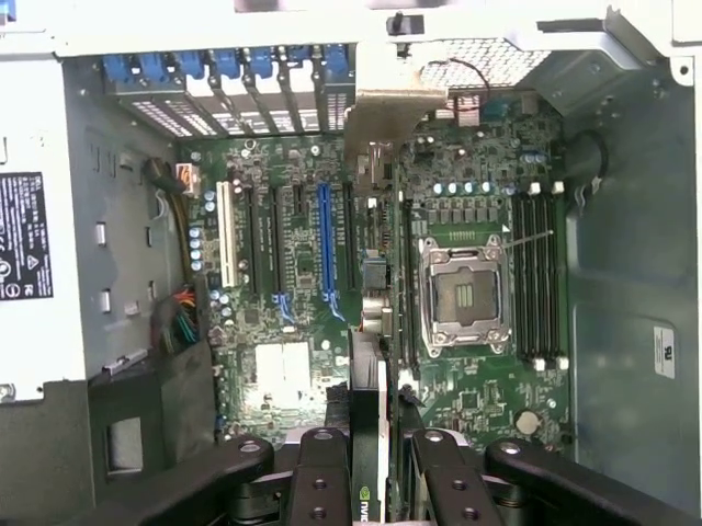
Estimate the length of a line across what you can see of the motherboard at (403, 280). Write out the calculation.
Actual size ≈ 30.4 cm
Opposite edges: (208, 290), (564, 273)
Apparent size = √((564 - 208)² + (290 - 273)²) = 356 px
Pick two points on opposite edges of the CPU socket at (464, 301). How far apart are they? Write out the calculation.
Actual size ≈ 8.2 cm
Opposite edges: (462, 248), (467, 345)
Apparent size = √((467 - 462)² + (345 - 248)²) = 97 px
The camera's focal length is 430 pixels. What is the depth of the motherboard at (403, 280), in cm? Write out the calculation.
Depth = focal length × actual size / apparent size = 430 × 30.4 / 356 = 36.7 cm
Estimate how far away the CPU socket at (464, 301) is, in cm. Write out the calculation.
Depth = focal length × actual size / apparent size = 430 × 8.2 / 97 = 36.4 cm
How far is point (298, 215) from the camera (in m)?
0.363
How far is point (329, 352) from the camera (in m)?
0.368
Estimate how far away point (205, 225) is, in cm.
35.9
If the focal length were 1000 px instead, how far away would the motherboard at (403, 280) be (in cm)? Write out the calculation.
Depth = focal length × actual size / apparent size = 1000 × 30.4 / 356 = 85.4 cm
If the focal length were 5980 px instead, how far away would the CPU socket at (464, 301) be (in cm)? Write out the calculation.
Depth = focal length × actual size / apparent size = 5980 × 8.2 / 97 = 505.5 cm
